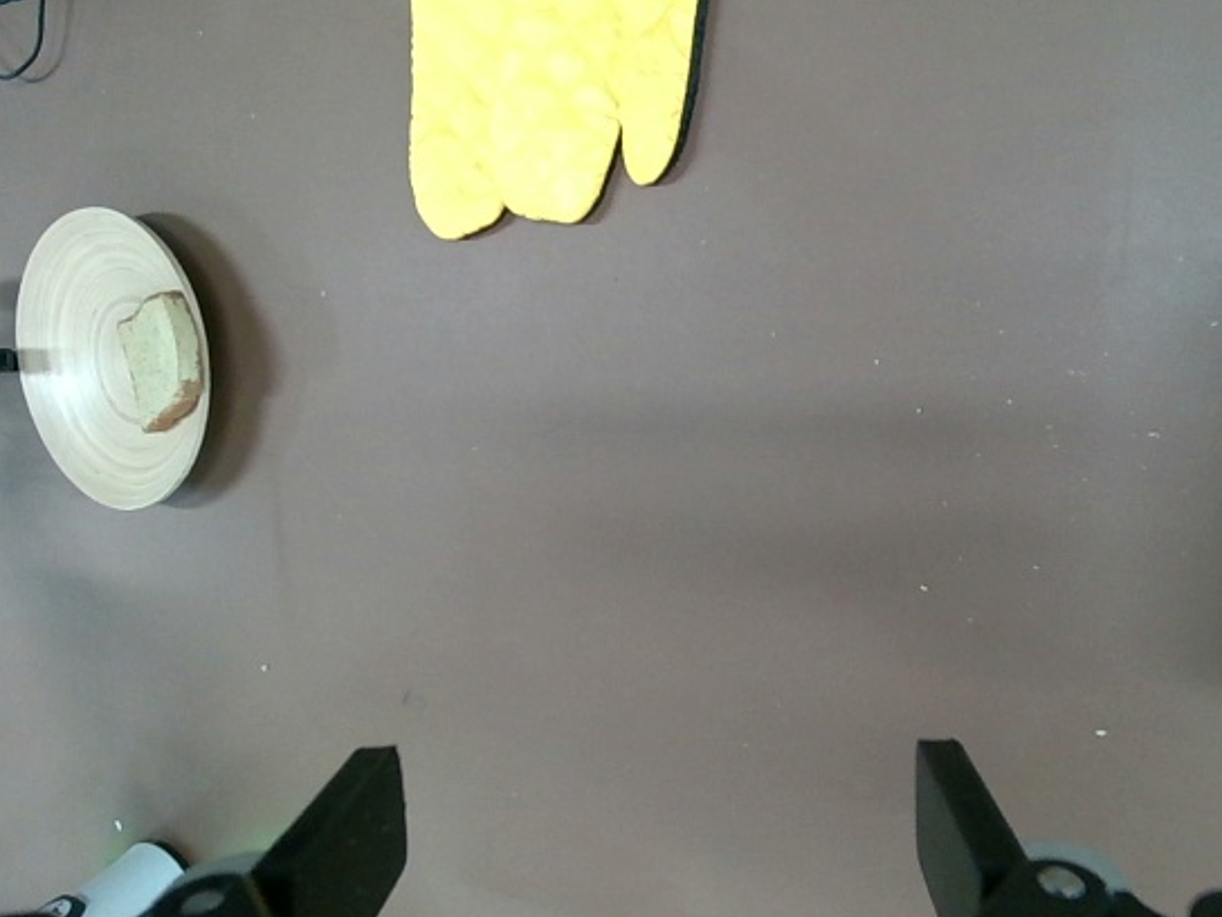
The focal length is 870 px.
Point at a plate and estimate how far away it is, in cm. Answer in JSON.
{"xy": [99, 259], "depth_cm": 88.8}
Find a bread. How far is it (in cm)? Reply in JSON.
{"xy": [160, 342], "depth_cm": 84.5}
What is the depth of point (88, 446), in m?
0.931
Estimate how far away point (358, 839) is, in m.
0.130
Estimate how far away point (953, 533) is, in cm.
58.1
